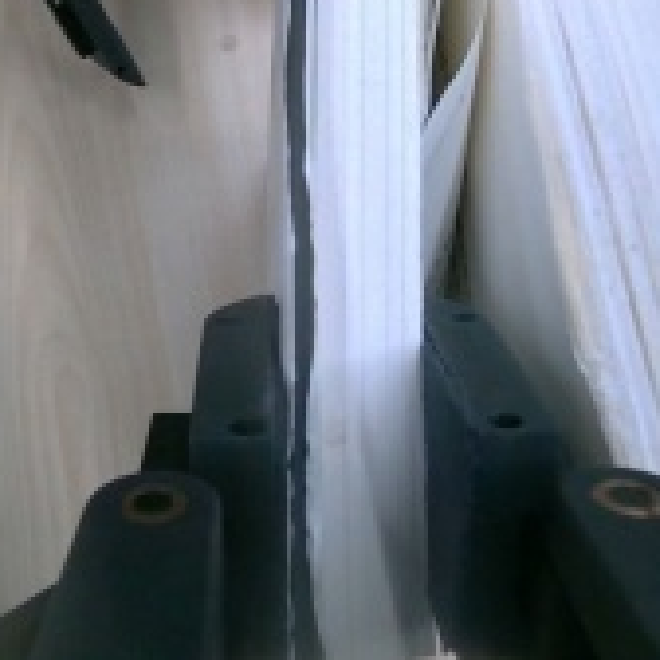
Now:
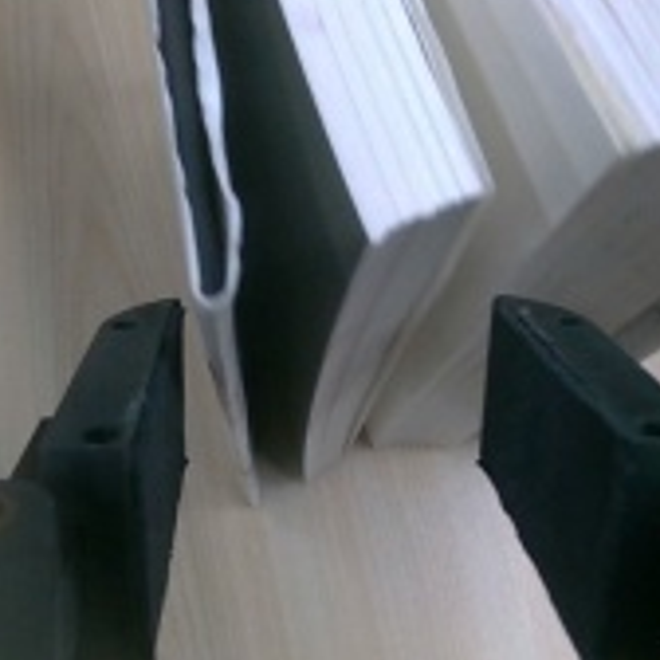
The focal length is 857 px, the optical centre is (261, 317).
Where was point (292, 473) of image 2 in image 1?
hidden
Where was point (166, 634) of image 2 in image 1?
hidden
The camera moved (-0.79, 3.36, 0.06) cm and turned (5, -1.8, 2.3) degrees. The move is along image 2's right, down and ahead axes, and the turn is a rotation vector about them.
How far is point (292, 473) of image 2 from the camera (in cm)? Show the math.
Same point in image 1: hidden, so can't triangulate
Depth: about 27.5 cm
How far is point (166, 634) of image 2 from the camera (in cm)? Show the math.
Same point in image 1: hidden, so can't triangulate
Depth: about 26.2 cm
